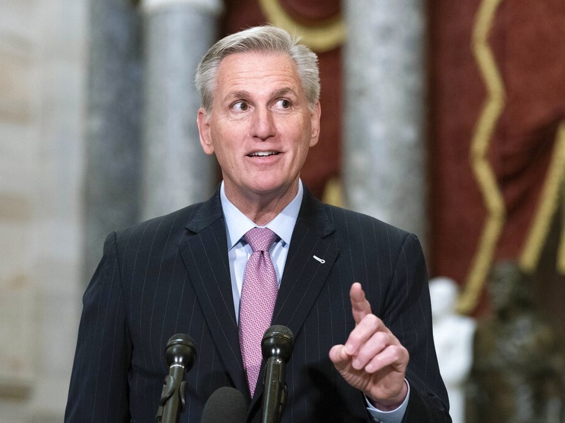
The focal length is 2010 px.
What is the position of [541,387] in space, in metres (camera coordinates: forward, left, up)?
(10.72, -1.38, -0.94)

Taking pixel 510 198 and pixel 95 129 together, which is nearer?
pixel 510 198

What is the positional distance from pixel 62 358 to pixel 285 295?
35.8 ft

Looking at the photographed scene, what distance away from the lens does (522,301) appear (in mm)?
10899

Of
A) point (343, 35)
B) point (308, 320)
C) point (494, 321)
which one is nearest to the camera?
point (308, 320)

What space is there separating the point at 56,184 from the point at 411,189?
3892 millimetres

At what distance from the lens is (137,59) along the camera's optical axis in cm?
1528

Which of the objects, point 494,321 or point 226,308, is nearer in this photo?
point 226,308

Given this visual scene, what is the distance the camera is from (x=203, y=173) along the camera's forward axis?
14005 millimetres

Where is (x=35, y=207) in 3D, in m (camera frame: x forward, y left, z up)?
(15.14, 1.86, 0.03)

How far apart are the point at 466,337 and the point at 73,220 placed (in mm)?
4718

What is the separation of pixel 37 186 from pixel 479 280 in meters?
4.24

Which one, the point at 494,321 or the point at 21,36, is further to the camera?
the point at 21,36

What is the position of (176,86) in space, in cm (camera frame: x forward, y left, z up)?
(1393, 73, 87)

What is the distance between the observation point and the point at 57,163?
15.2 meters

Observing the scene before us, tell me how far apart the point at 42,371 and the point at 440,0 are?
4.03 m

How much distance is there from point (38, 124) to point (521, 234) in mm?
4577

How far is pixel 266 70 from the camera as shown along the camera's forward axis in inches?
159

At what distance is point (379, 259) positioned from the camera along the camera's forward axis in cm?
401

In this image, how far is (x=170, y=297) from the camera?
3.96 meters

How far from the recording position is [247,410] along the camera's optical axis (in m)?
3.60

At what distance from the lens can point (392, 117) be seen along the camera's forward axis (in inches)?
484

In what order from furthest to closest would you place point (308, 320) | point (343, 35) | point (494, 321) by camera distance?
1. point (343, 35)
2. point (494, 321)
3. point (308, 320)
